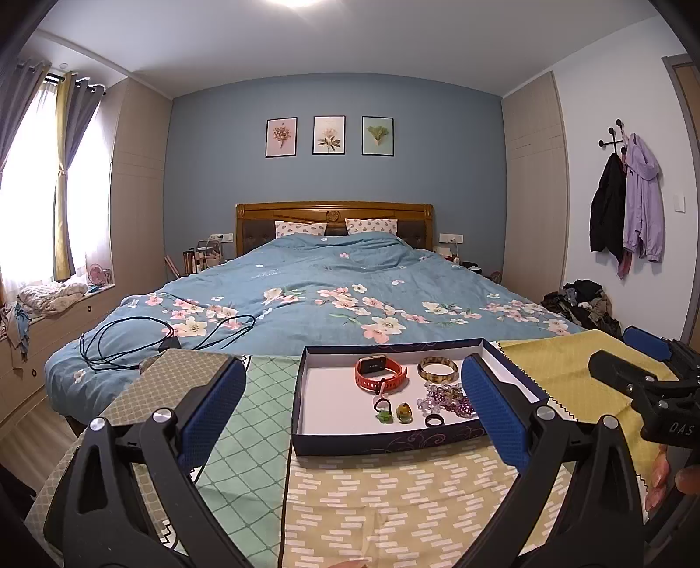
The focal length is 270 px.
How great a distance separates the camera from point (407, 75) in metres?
2.086

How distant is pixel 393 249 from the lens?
6.506 ft

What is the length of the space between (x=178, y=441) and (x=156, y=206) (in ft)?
9.901

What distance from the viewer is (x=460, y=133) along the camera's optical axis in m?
2.258

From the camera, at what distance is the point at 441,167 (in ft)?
7.671

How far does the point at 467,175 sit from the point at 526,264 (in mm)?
1042

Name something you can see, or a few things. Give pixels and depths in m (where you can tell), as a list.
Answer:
- tray [302, 393]
- bed [333, 280]: 1.090 m

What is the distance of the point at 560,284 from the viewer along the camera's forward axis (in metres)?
1.683

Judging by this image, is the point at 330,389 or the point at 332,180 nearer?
the point at 330,389

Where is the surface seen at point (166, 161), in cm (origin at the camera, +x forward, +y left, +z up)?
(218.7, 202.3, 131.0)

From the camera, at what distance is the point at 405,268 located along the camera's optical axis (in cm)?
163.2

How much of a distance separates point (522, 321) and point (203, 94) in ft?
10.911

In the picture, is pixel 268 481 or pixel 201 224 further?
pixel 201 224

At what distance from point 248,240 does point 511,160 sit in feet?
8.954

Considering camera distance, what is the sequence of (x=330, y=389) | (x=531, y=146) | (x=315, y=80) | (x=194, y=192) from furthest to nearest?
(x=194, y=192) > (x=315, y=80) > (x=531, y=146) > (x=330, y=389)

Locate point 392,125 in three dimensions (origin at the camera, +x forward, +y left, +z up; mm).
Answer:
(2233, -378, 1486)

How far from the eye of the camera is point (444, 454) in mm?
221

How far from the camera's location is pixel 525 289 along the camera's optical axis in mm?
2164
